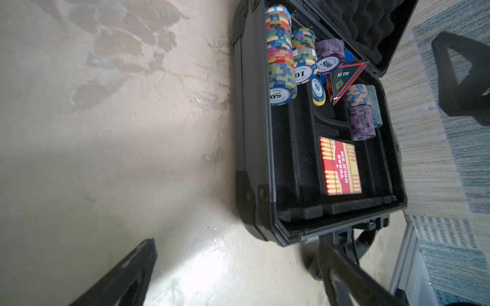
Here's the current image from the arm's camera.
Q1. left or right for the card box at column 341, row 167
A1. right

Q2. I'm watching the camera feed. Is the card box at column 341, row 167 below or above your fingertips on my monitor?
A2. above

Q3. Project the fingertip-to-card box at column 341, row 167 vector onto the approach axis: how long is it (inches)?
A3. about 5.0 in

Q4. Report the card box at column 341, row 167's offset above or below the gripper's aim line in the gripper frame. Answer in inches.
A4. down: 1.3 in

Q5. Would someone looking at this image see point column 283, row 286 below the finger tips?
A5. yes

